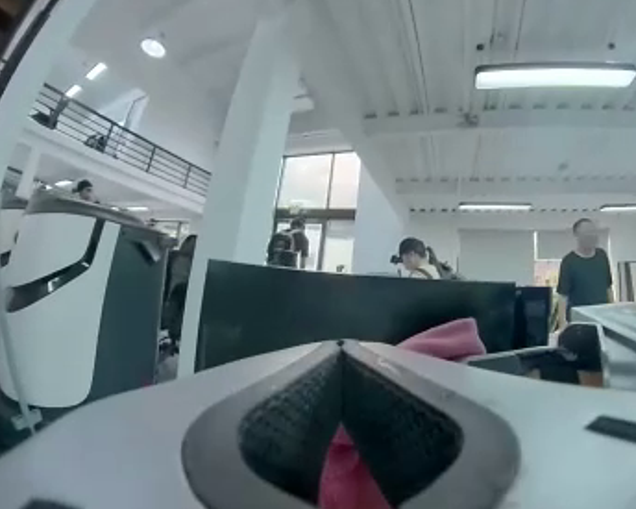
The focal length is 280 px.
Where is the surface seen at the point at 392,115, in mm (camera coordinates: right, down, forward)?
(757, -1393, 2531)

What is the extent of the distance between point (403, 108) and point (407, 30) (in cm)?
97.2

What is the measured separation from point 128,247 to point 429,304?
1263 millimetres

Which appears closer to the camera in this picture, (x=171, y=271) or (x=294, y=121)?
(x=171, y=271)

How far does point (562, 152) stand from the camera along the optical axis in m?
2.568

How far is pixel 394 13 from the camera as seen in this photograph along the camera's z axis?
1.361m

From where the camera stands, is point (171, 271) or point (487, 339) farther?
point (171, 271)

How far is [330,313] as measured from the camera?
0.282 metres

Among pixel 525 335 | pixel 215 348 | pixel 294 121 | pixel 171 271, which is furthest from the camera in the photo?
pixel 294 121

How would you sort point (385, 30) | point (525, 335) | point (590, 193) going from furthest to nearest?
point (590, 193) → point (385, 30) → point (525, 335)

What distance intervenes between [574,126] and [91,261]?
3.536 meters

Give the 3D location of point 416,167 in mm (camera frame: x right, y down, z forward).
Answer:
(1423, -1226, 3718)

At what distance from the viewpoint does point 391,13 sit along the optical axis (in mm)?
1371

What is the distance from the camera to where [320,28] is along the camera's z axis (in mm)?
1504

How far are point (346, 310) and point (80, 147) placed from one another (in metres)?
6.623

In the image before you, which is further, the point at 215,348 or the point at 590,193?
the point at 590,193

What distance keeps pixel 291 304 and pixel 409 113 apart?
9.044 feet

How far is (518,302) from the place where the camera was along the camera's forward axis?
22.6 centimetres

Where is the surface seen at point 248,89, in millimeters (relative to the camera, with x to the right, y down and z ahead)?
(-355, -800, 1210)

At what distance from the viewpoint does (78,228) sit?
0.927 m

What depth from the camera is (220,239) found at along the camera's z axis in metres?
1.137

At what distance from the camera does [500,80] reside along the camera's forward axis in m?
1.375

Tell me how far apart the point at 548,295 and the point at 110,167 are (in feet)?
22.885
